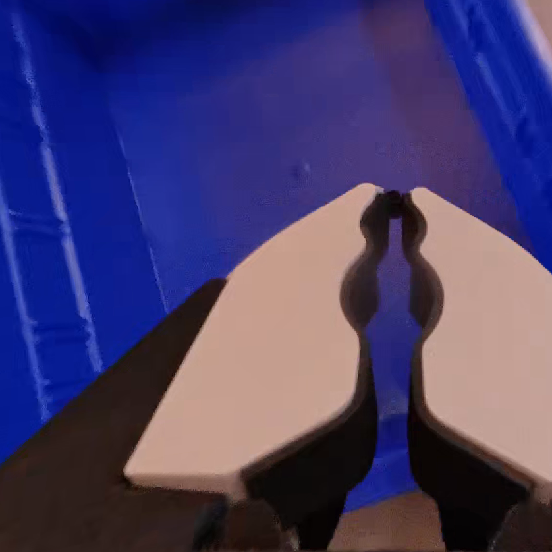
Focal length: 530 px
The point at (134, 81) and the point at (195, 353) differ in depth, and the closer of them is the point at (195, 353).
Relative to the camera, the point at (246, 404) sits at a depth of 76 millimeters.
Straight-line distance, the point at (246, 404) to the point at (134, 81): 285 millimeters.
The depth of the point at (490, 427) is 66 millimeters.
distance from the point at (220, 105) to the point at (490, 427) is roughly 262 millimeters
